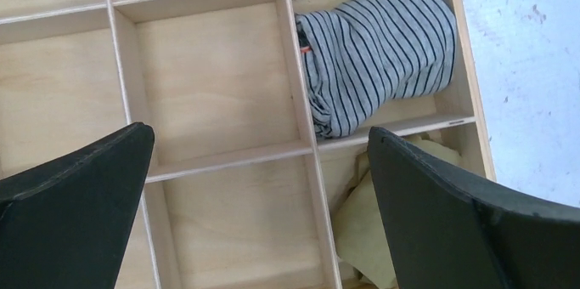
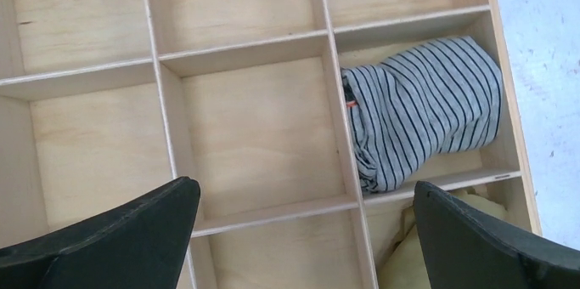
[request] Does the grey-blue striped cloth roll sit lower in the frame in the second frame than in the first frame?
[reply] Yes
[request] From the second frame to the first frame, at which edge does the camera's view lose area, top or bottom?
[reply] Top
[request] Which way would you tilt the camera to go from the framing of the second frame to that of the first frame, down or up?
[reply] Down
